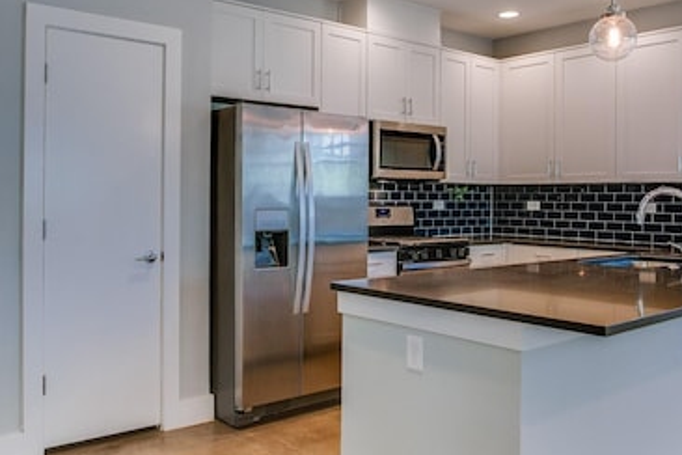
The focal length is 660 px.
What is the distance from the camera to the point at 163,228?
342 cm

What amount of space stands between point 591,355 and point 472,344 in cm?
43

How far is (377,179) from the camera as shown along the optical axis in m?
5.30

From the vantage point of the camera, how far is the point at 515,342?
6.63 ft

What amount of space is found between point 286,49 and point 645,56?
8.70 ft

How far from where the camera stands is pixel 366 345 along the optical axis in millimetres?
2502

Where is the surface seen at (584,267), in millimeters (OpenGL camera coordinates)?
(1179, -197, -3457)

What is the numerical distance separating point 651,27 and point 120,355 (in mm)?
4537

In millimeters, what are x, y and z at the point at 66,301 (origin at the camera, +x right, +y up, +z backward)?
(-1330, -356, -3059)

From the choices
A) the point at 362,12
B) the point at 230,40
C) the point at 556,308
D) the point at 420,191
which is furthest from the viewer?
the point at 420,191

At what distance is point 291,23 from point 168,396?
8.11 feet

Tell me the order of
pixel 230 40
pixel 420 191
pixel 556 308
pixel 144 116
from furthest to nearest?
pixel 420 191 → pixel 230 40 → pixel 144 116 → pixel 556 308

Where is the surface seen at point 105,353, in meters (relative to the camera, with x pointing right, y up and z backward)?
(-1.19, -0.63, -3.21)

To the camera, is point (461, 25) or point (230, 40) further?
point (461, 25)

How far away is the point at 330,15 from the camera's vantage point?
4.95 m

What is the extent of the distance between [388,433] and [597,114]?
3.78m

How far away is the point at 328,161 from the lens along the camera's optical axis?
3.94 m

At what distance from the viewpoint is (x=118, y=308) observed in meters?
3.26

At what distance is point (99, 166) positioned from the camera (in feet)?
10.4

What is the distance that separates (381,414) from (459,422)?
1.13 feet

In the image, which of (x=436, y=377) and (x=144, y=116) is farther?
(x=144, y=116)

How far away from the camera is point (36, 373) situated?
2.95 m
